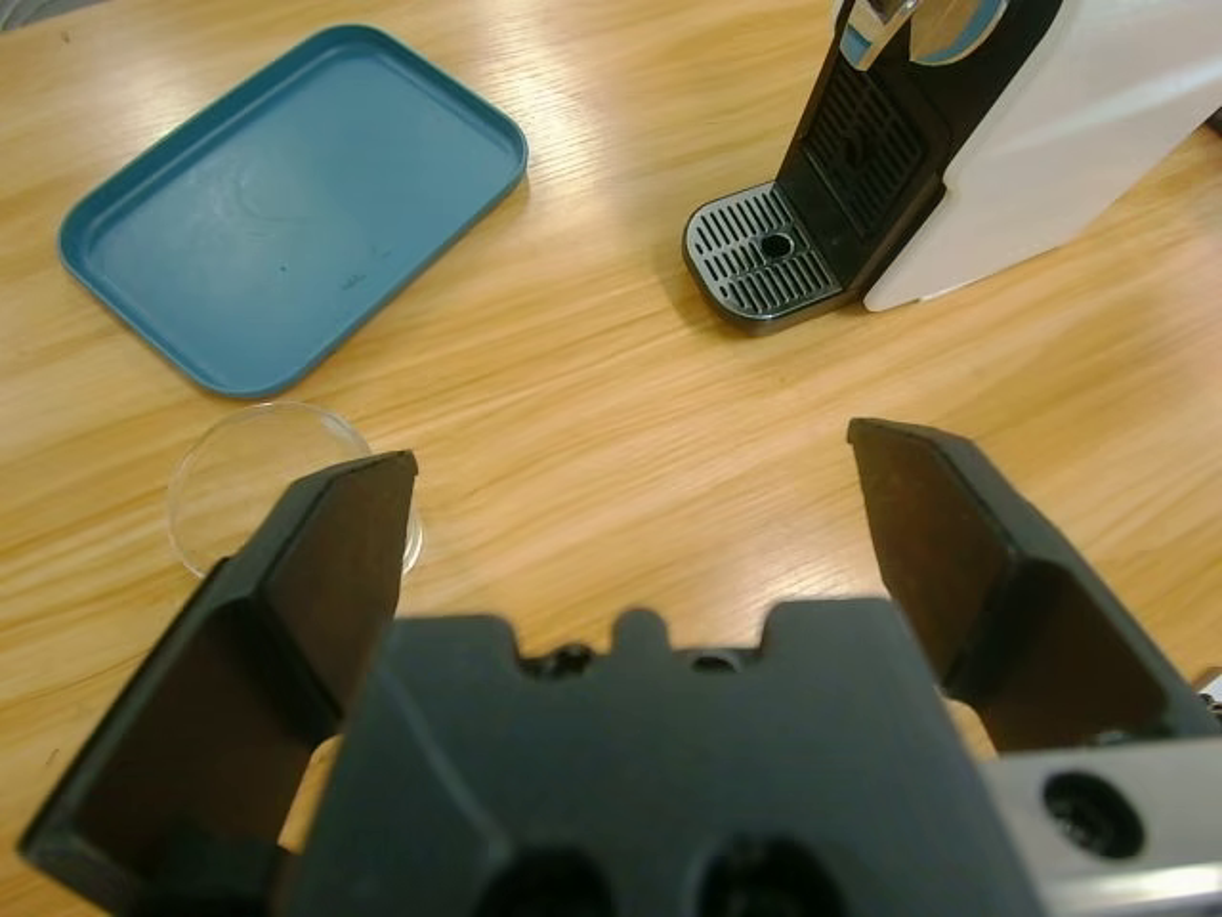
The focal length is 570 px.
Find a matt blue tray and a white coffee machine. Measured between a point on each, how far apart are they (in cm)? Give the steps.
Matt blue tray: at (249, 243), depth ≈ 32.0 cm
White coffee machine: at (974, 128), depth ≈ 22.2 cm
Offset across the image ≈ 35.2 cm
Depth offset = 32.0 - 22.2 = 9.8 cm
Total distance = √(offset across the image² + depth offset²) = √(35.2² + 9.8²) = 36.5 cm
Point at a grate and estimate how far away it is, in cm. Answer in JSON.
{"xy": [863, 144], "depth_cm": 27.1}
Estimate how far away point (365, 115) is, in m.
0.352
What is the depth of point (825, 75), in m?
0.274
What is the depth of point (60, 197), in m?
0.317
